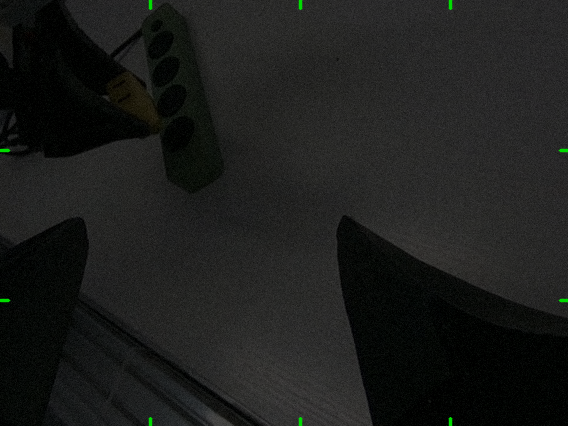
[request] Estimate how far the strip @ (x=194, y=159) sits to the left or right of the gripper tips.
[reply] 2.4 centimetres to the left
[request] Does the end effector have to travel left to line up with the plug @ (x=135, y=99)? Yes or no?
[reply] yes
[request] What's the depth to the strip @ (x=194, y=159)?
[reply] 41.3 centimetres
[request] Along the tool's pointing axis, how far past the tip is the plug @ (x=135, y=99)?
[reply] 20.9 centimetres
